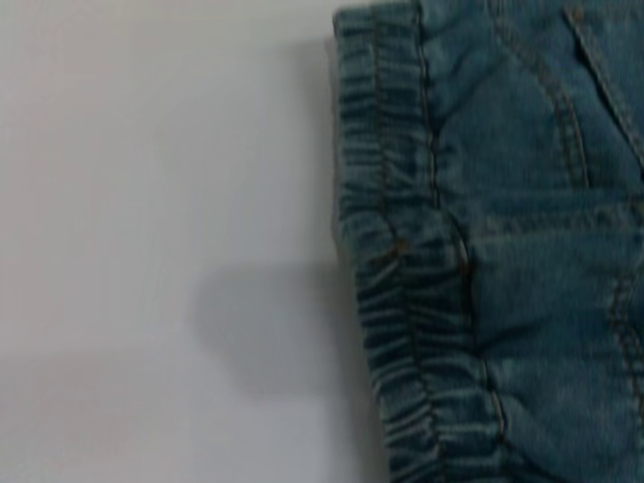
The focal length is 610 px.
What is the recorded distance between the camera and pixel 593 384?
21.6 centimetres

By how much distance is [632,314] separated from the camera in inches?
9.10

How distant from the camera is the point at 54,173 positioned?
26.1 centimetres

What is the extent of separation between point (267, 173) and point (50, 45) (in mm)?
125

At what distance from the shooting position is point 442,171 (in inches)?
10.12

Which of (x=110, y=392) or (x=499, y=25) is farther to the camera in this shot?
(x=499, y=25)

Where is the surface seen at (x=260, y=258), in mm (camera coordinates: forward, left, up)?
(248, 22, -5)

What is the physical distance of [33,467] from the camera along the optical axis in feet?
0.688

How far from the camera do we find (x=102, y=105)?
0.915 ft

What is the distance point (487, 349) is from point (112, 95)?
19.7 centimetres

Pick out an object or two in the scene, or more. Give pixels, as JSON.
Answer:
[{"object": "waistband", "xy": [403, 303]}]

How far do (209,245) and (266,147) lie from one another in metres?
0.054

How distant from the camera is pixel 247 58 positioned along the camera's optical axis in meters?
0.297

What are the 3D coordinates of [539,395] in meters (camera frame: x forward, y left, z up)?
(0.214, -0.078, -0.052)

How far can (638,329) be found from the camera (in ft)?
0.752

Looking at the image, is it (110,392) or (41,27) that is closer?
(110,392)

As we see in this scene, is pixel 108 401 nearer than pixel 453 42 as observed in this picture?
Yes

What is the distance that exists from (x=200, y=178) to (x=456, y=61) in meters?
0.130
